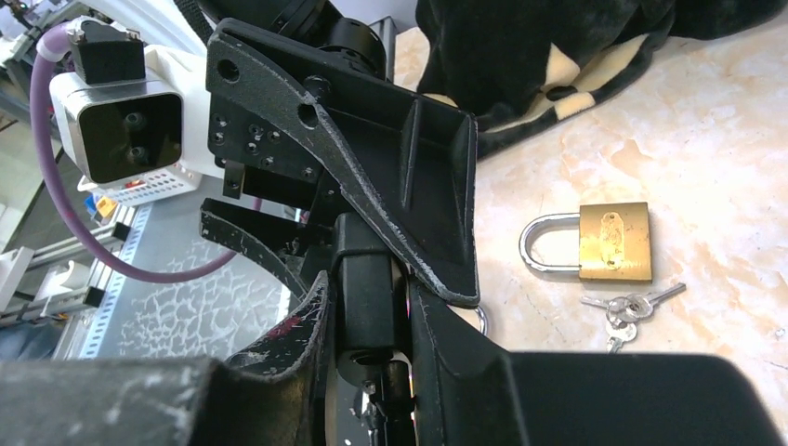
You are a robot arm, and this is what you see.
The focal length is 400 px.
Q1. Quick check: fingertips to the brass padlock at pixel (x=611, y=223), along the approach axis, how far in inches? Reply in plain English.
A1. Roughly 5.0 inches.

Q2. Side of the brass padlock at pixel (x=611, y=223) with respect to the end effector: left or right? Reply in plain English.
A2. The answer is right.

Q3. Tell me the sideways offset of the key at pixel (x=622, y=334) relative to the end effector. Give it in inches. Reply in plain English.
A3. My estimate is 6.8 inches to the right.

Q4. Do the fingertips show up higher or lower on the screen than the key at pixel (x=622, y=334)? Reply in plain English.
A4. In the shot, the fingertips appear higher than the key at pixel (x=622, y=334).

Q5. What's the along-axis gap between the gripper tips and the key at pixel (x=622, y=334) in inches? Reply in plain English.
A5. It's 1.9 inches.

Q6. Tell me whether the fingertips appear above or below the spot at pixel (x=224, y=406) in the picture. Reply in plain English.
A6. The fingertips appear above the spot at pixel (x=224, y=406) in the picture.

